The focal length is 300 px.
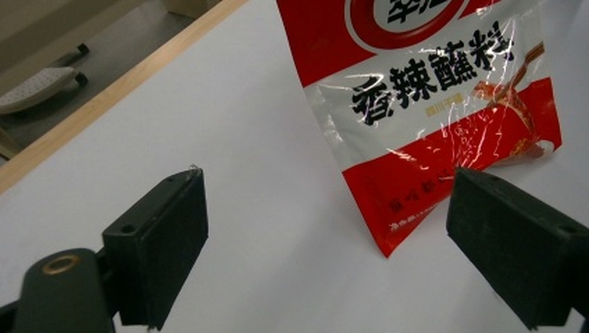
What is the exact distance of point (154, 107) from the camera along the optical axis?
355 millimetres

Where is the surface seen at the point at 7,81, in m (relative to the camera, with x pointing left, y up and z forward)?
(1.019, 0.303, 1.064)

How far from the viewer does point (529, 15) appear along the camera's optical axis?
0.197 meters

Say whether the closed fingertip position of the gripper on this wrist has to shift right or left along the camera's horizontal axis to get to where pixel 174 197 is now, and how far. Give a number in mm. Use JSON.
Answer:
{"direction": "left", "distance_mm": 41}

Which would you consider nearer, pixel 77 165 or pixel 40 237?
pixel 40 237

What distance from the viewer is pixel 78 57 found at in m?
1.762

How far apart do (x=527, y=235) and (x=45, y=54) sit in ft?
4.918

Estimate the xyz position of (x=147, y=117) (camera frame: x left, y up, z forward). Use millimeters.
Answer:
(169, 57, 346)

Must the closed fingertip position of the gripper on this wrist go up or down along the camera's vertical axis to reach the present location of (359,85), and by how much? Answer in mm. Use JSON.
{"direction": "up", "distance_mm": 57}

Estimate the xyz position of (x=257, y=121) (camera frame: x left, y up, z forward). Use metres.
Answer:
(0.038, 0.046, 0.307)

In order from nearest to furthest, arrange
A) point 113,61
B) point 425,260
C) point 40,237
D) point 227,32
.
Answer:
point 425,260 < point 40,237 < point 227,32 < point 113,61

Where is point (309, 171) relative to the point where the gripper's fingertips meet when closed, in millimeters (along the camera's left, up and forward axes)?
(-3, 3, 146)

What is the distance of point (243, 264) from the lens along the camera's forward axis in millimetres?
223

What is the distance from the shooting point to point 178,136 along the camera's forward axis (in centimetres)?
31.8

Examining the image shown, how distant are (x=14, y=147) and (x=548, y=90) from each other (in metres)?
1.668

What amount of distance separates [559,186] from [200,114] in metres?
0.321

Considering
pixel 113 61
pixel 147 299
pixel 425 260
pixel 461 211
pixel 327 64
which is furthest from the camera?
pixel 113 61

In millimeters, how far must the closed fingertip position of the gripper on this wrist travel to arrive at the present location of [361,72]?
100

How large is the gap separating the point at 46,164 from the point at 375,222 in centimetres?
36.0

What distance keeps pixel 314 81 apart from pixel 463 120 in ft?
0.333

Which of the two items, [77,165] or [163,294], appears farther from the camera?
[77,165]

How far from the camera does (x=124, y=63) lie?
1.627 meters

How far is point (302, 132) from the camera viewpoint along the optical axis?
11.29 inches

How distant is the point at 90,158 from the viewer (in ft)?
1.066

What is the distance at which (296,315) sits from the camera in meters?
0.196

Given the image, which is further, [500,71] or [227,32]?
[227,32]

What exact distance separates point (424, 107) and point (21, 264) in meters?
0.352
